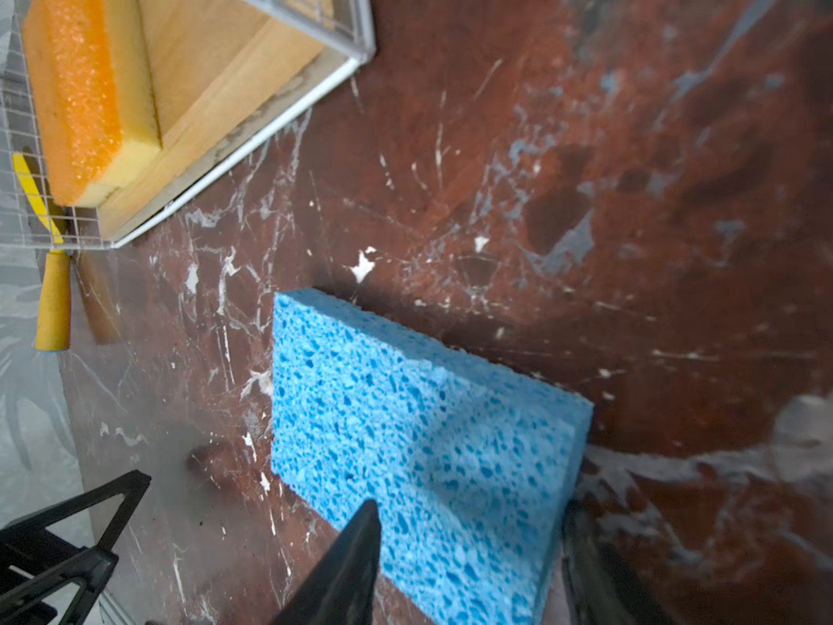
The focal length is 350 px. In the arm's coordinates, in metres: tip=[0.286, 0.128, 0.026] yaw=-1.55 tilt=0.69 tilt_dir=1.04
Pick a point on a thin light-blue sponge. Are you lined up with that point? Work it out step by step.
Thin light-blue sponge: at (413, 427)
Spot straight below the gripper: (465, 513)
Offset right in the picture ≈ -0.018 m
Offset up in the picture ≈ 0.019 m
Picture right, in the arm's axes = (cos(yaw), sin(yaw)) = (cos(-1.55), sin(-1.55)) = (0.021, -1.000)
Picture up, in the arm's axes = (-sin(yaw), cos(yaw)) = (1.000, 0.021)
Move = offset right * picture right + offset up * picture up = -0.018 * (0.021, -1.000) + 0.019 * (1.000, 0.021) = (0.019, 0.018) m
Target = tip + move = (0.286, 0.128) + (0.019, 0.018) = (0.305, 0.146) m
Length of the move = sqrt(0.019^2 + 0.018^2) = 0.026 m
Lined up (within 0.02 m)? 0.026 >= 0.02, so no
